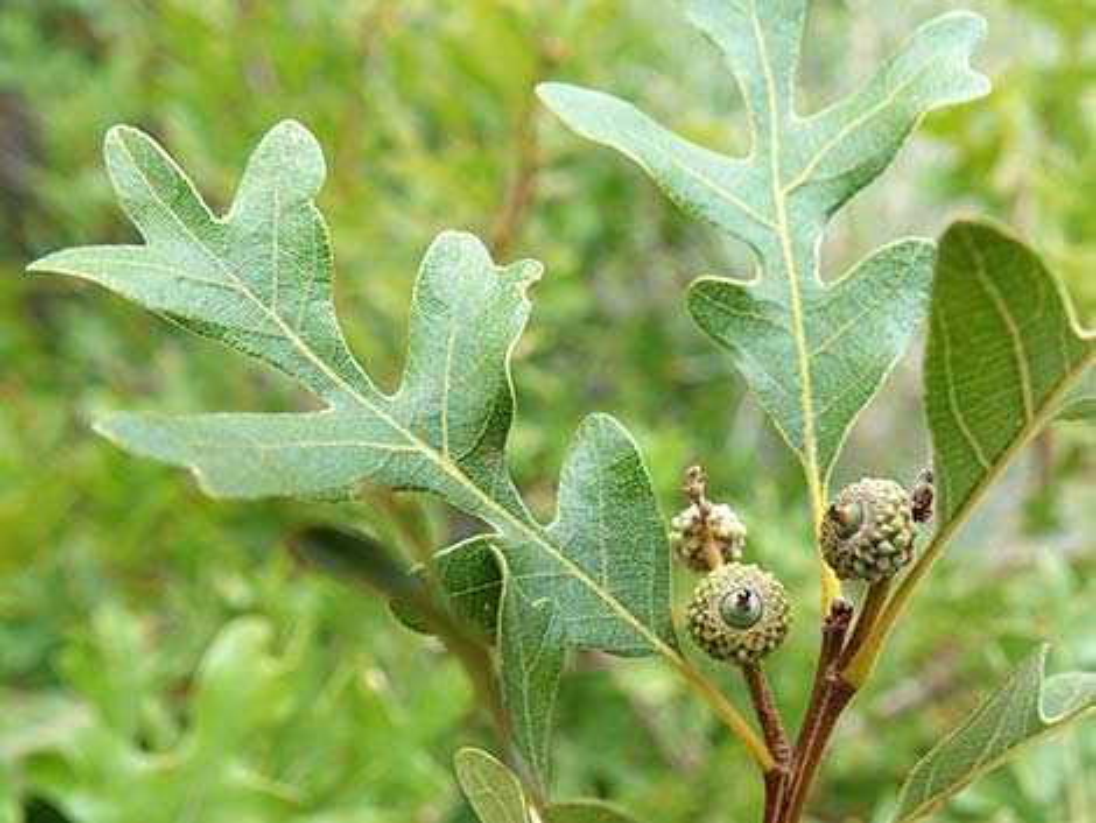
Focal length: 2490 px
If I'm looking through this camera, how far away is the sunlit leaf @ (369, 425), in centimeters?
30.1 cm
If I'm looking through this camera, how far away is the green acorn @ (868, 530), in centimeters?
29.3 cm
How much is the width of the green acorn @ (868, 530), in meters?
0.013 m
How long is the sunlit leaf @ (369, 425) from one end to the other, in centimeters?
9.2 cm
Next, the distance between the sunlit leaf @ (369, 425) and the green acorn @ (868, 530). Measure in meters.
0.061 m
